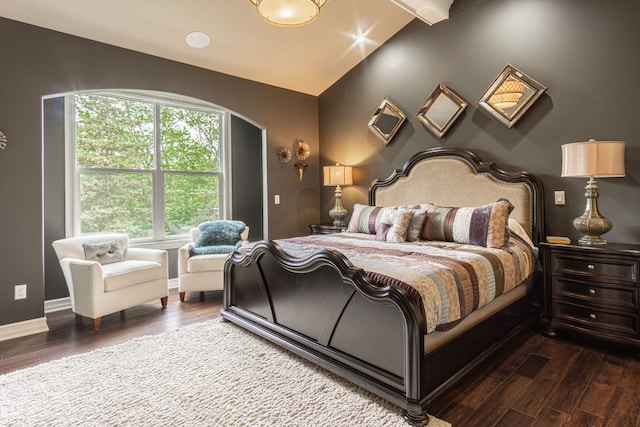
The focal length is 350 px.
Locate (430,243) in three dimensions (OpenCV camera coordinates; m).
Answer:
(0.95, 0.26, 3.01)

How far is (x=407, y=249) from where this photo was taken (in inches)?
106

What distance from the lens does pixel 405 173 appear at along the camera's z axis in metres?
4.14

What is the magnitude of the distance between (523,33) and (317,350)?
337 centimetres

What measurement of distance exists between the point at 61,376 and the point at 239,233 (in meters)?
2.41

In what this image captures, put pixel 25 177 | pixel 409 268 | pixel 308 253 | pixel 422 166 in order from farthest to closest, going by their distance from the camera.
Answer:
pixel 422 166, pixel 25 177, pixel 308 253, pixel 409 268

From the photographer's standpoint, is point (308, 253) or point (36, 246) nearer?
point (308, 253)

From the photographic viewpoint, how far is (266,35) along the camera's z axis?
3846 mm

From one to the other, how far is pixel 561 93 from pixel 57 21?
4.49m

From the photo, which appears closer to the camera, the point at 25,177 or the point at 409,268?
the point at 409,268

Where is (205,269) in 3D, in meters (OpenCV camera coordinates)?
(-1.26, 0.62, 3.88)

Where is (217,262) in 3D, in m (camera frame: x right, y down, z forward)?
(-1.14, 0.55, 3.91)

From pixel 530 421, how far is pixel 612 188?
7.00 feet

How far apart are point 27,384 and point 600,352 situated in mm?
3854

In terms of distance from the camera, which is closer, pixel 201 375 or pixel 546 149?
pixel 201 375

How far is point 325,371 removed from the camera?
225 centimetres

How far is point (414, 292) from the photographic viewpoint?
69.4 inches

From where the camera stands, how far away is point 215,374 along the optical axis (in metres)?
2.24

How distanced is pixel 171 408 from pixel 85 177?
3261 mm

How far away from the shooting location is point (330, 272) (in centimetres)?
217

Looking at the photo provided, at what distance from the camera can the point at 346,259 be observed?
2.08 metres

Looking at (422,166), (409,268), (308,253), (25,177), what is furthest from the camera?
(422,166)

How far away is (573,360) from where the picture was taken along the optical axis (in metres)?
2.44
